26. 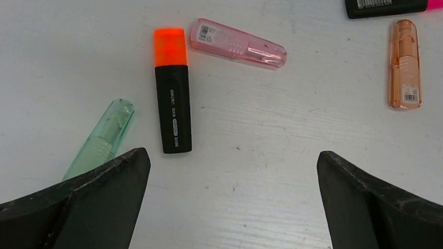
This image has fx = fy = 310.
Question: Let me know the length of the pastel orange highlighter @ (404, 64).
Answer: 0.086 metres

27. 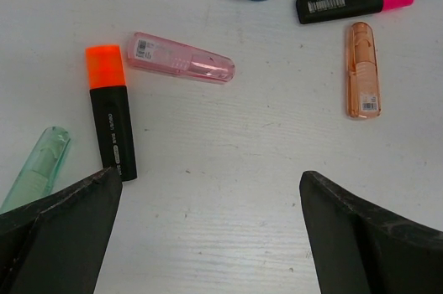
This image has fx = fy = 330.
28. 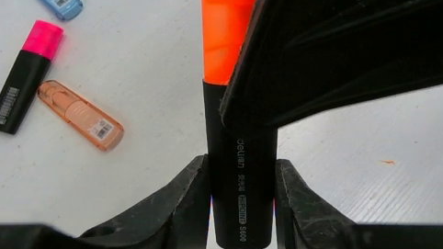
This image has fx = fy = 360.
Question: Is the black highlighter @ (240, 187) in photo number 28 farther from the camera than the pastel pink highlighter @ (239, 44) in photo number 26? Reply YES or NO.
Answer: NO

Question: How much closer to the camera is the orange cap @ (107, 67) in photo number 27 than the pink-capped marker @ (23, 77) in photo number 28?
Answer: 0.062 metres

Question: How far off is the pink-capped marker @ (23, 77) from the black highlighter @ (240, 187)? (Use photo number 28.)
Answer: 0.268 metres

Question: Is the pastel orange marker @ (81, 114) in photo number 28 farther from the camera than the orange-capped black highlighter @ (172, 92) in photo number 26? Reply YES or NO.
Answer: YES

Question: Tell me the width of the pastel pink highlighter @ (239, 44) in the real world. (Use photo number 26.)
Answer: 0.025 metres

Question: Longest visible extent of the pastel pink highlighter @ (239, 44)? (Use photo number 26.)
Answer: 0.086 metres

